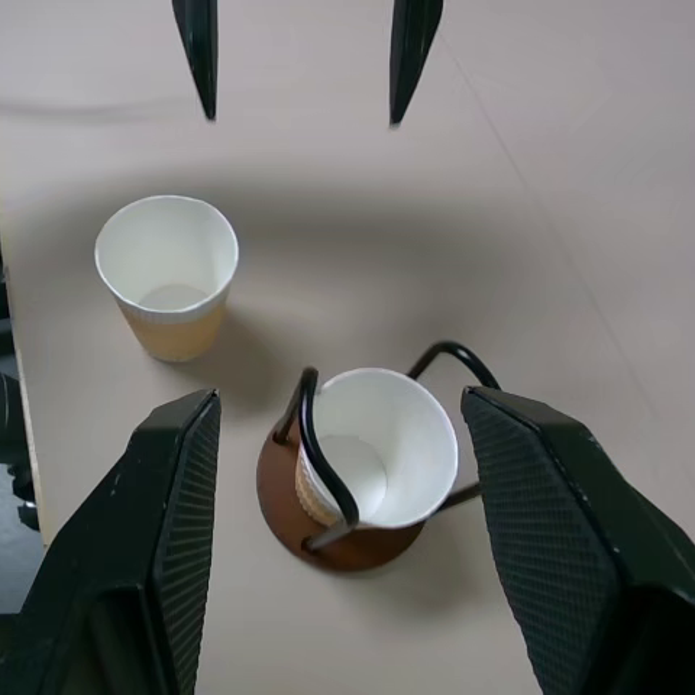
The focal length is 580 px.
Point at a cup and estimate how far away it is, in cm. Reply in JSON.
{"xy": [165, 254], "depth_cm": 34.4}
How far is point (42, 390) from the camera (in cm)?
33.8
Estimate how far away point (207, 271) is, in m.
0.351
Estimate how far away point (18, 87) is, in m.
0.424
